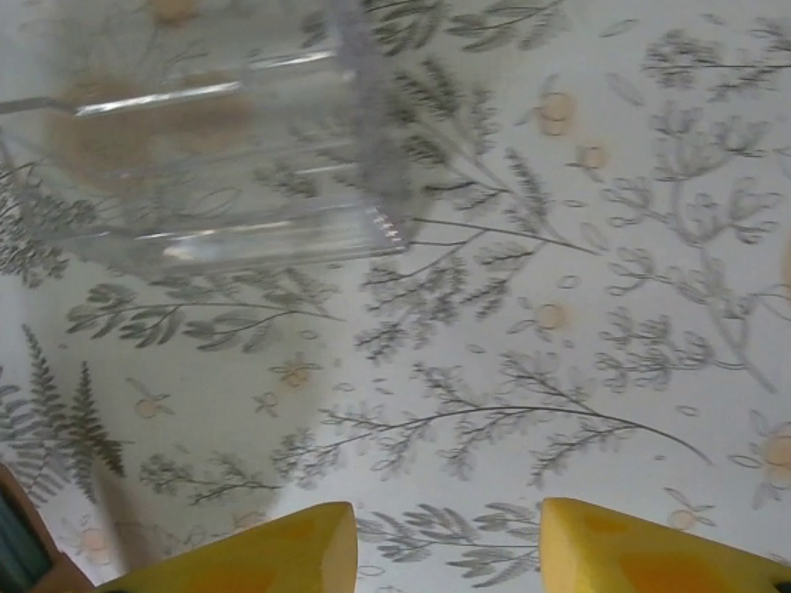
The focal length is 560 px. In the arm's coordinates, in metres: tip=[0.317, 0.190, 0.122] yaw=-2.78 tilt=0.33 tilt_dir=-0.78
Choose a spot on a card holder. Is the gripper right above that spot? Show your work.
Card holder: pixel (12, 546)
Spot straight below the gripper: (487, 371)
Offset right in the picture ≈ -0.151 m
Offset up in the picture ≈ -0.049 m
Picture right, in the arm's axes = (cos(yaw), sin(yaw)) = (cos(-2.78), sin(-2.78)) = (-0.935, -0.354)
Picture up, in the arm's axes = (-sin(yaw), cos(yaw)) = (0.354, -0.935)
Move = offset right × picture right + offset up × picture up = -0.151 × (-0.935, -0.354) + (-0.049) × (0.354, -0.935) = (0.124, 0.099) m
New position = tip + move = (0.317, 0.190) + (0.124, 0.099) = (0.441, 0.289) m
Distance to move = √(0.124² + 0.099²) = 0.159 m
Lined up (within 0.02 m)? 0.159 ≥ 0.02, so no
